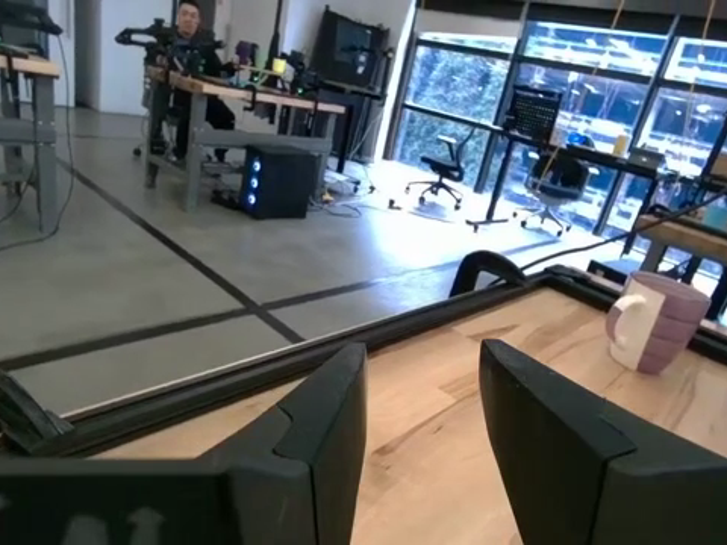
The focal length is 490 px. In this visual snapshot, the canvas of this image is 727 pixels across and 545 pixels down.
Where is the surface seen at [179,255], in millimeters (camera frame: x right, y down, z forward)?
(-951, -90, 2563)

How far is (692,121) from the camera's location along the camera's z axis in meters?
3.84

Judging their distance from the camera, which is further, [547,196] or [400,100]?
[400,100]

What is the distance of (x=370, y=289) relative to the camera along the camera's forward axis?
2613 millimetres

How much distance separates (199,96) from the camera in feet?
9.46

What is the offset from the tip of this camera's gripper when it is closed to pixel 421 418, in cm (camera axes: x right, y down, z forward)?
(3.5, 10.0, 29.2)

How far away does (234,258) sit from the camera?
105.09 inches

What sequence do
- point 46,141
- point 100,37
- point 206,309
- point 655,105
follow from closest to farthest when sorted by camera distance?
1. point 206,309
2. point 46,141
3. point 655,105
4. point 100,37

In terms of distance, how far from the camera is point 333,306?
233.8cm

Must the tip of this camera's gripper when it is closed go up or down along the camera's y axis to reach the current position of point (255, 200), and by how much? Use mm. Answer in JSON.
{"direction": "up", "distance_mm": 486}

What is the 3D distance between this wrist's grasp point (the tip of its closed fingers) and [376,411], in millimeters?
303

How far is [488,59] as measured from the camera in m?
4.85

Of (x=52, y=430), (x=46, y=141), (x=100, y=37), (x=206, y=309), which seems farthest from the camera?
(x=100, y=37)

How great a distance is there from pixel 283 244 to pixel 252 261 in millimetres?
349

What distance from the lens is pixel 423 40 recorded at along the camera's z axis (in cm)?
524.7

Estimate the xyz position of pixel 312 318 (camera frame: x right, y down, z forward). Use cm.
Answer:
(-22.3, 20.5, 218.6)

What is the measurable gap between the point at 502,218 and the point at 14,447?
15.526 ft

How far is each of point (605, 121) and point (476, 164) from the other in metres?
1.28

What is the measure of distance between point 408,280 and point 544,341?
7.399ft

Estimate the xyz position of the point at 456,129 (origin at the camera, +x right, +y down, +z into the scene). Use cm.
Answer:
(97.4, -149.2, 510.7)

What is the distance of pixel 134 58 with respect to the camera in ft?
16.20

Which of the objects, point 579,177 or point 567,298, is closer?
point 567,298

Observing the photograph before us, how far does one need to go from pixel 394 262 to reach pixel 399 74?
3.07 m

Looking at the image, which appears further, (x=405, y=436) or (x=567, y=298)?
(x=567, y=298)

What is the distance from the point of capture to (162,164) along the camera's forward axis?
10.973 feet

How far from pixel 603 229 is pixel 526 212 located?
81.3cm

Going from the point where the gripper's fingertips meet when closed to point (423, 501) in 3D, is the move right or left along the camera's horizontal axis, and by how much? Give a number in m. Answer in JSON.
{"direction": "right", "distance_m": 0.026}
